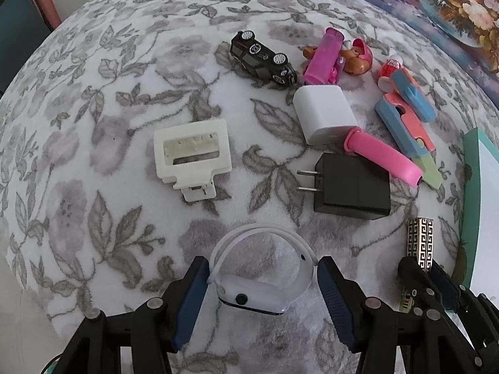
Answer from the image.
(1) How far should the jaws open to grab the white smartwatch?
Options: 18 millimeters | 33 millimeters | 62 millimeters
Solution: 62 millimeters
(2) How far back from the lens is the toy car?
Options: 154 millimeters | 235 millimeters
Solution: 154 millimeters
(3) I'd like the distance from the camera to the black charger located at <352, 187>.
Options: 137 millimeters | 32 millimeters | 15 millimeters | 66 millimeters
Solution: 137 millimeters
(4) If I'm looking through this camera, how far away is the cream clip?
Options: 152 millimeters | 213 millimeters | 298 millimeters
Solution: 152 millimeters
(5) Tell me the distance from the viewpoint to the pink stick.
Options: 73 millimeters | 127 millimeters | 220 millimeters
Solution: 127 millimeters
